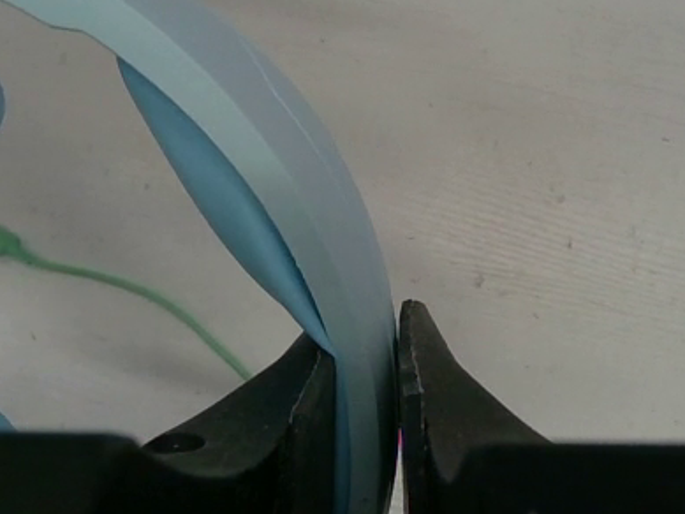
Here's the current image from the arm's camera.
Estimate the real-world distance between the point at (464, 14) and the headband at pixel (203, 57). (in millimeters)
272 mm
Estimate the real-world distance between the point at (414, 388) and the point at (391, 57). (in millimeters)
281 mm
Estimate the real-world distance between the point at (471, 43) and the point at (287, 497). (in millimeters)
309 mm
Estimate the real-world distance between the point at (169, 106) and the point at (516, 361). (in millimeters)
257 mm
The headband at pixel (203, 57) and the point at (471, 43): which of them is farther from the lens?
The point at (471, 43)
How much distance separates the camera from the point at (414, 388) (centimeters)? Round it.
10 cm
